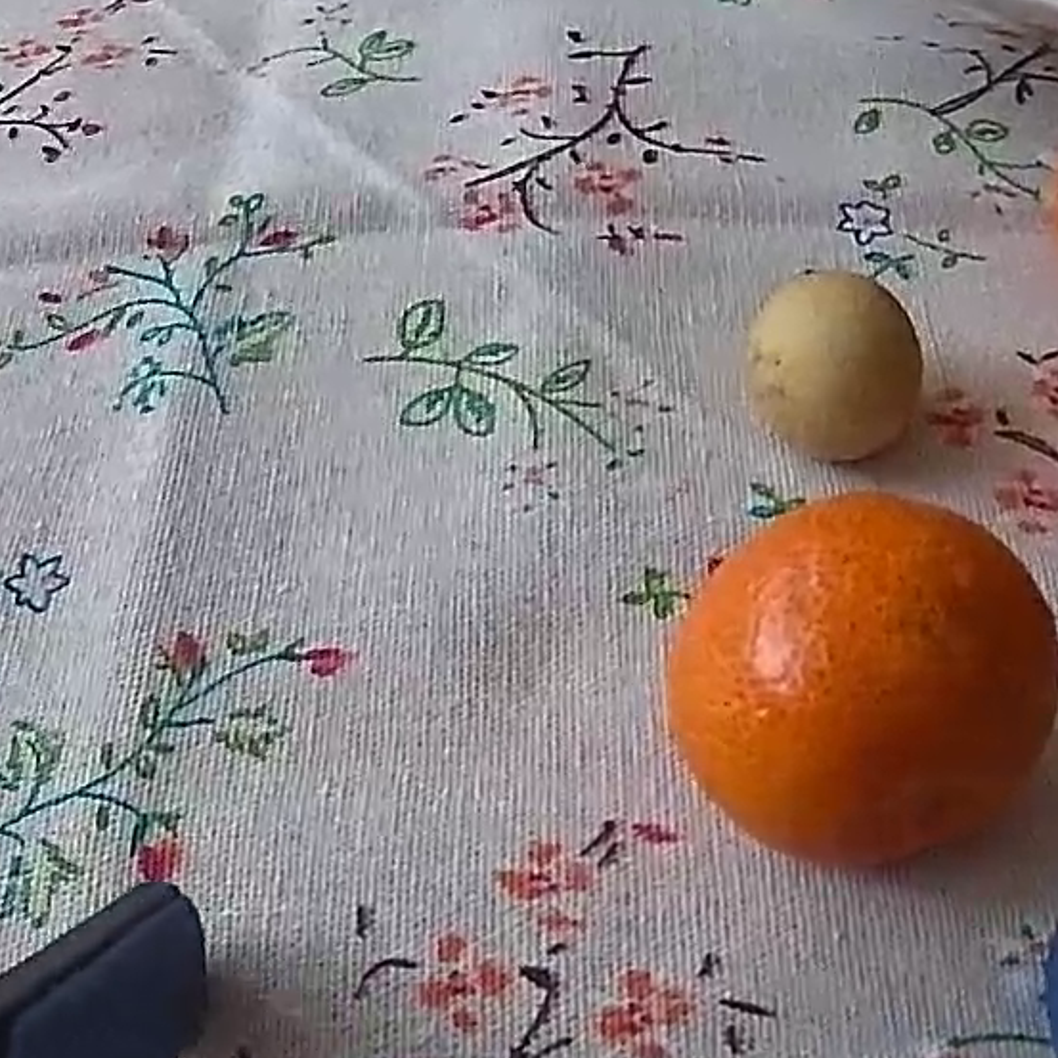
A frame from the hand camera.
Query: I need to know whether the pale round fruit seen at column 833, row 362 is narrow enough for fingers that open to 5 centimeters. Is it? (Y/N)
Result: Y.
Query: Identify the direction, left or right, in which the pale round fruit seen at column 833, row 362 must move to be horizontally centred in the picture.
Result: Left.
